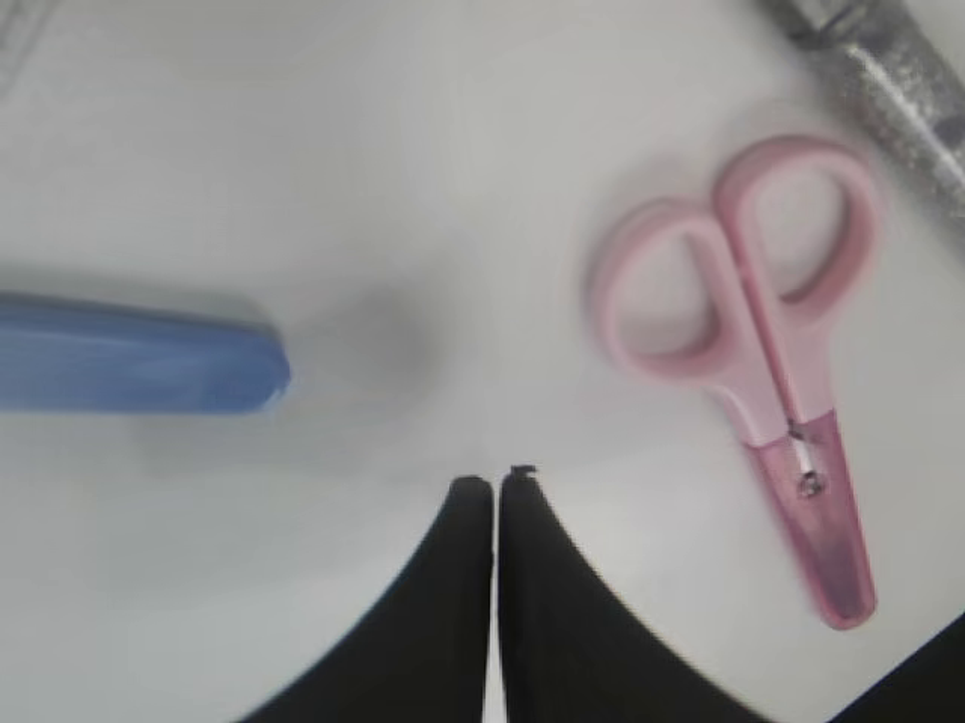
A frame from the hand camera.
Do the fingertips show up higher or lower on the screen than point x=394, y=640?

Higher.

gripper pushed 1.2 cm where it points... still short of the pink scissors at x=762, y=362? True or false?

True.

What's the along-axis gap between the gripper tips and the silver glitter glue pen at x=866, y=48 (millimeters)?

17 mm.

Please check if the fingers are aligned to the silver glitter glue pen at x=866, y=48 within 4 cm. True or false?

False.

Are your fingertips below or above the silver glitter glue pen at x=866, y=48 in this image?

Below.

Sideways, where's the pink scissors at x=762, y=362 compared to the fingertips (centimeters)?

Right: 5.0 cm.

